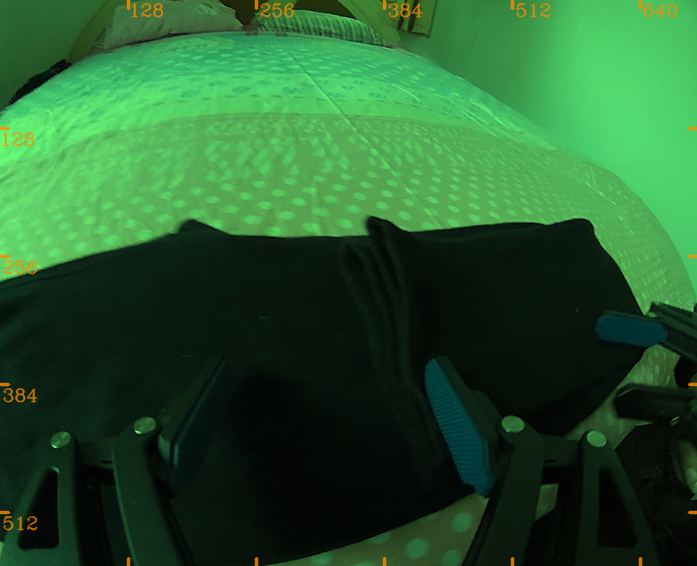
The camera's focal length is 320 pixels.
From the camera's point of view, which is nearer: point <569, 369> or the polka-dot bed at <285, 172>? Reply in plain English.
Comparing how far point <569, 369> and the polka-dot bed at <285, 172> are from the camera, the nearer is point <569, 369>.
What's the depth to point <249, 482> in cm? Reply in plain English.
The distance from the camera to point <249, 482> is 9.3 cm.
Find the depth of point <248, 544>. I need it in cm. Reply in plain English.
By my estimate, point <248, 544> is 7.9 cm from the camera.
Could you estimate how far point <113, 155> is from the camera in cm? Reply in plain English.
Point <113, 155> lies at roughly 22.9 cm from the camera.
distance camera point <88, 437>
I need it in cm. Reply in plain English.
From where the picture was taken, point <88, 437> is about 8.4 cm away.
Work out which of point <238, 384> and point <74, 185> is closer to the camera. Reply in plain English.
Between point <238, 384> and point <74, 185>, the lens is nearest to point <238, 384>.
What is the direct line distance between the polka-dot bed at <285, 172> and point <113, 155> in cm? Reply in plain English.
In the real scene, the polka-dot bed at <285, 172> and point <113, 155> are separated by 17.9 cm, point to point.
